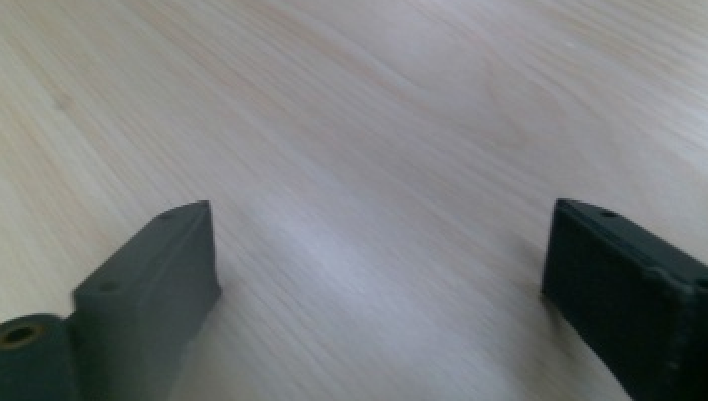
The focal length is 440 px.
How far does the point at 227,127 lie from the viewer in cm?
12.7

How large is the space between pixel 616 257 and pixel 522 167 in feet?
0.173

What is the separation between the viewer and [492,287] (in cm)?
10.4

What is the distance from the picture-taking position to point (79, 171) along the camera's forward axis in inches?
4.69

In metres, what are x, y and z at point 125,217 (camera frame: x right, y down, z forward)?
(-0.060, 0.004, 0.112)

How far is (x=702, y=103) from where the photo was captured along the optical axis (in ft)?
0.432

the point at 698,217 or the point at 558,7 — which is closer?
the point at 698,217

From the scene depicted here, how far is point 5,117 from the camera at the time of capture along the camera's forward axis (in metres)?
0.129

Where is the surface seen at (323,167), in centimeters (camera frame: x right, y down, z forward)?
(-0.8, -0.9, 12.0)

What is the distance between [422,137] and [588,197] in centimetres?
4.6

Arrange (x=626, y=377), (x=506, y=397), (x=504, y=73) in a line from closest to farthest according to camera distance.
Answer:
(x=626, y=377) < (x=506, y=397) < (x=504, y=73)

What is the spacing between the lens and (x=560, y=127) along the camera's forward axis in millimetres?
127

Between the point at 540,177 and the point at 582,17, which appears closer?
the point at 540,177

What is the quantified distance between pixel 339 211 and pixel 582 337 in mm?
61

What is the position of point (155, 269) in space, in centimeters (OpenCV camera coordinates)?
(-3.0, 1.1, 6.6)

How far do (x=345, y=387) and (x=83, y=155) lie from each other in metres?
0.097

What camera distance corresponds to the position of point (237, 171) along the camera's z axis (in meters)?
0.119

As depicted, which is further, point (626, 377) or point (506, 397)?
point (506, 397)

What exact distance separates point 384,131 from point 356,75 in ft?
0.077

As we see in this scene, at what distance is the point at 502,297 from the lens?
0.336 feet

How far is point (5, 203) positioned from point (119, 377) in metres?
0.085

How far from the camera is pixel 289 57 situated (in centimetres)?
14.1

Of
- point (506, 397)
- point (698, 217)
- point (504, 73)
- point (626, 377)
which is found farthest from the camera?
point (504, 73)
